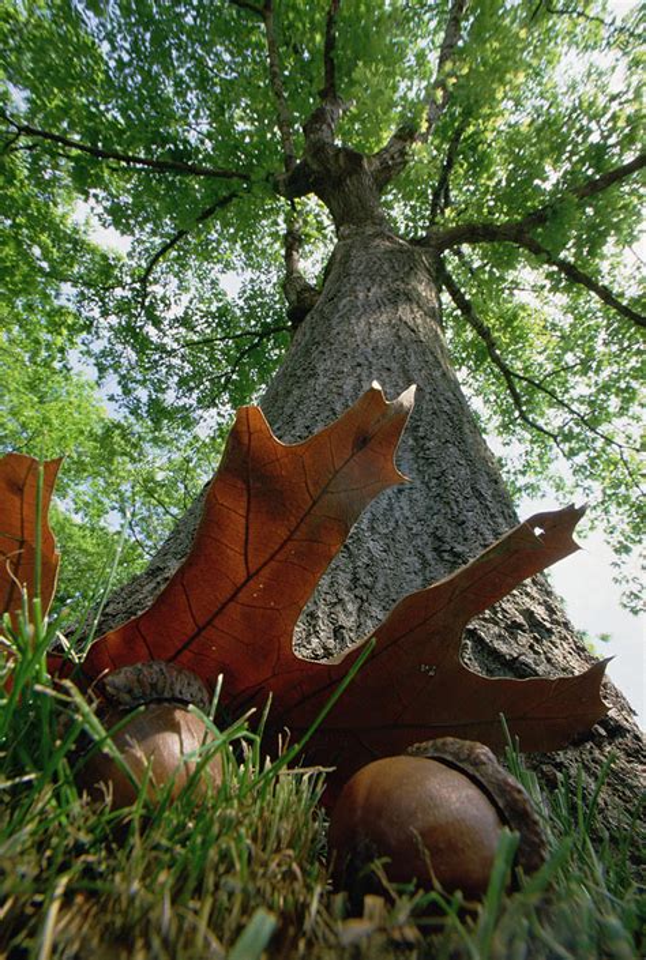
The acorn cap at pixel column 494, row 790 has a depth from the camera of 8 cm.
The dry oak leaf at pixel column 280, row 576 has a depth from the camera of 10 cm.
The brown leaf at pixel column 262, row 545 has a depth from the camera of 10 cm.
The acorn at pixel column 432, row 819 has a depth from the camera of 7 cm.
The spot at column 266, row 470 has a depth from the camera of 9 cm.
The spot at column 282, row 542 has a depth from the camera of 9 cm.
